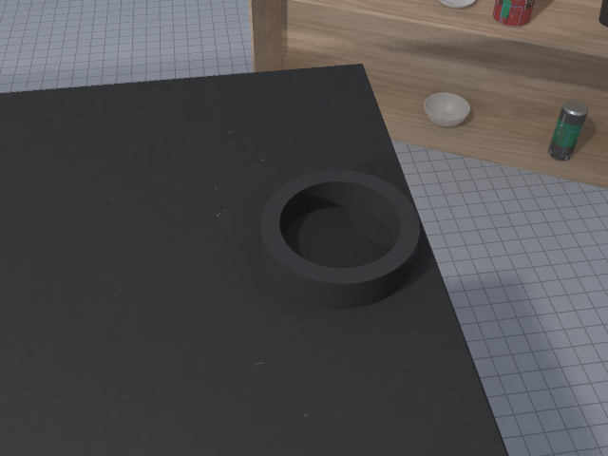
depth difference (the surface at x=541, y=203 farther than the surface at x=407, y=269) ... 106.0 centimeters
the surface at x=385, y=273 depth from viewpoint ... 41.3 centimeters
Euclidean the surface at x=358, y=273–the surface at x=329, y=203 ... 8.3 centimeters
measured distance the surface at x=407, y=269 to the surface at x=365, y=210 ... 6.6 centimeters
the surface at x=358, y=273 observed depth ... 41.3 centimeters
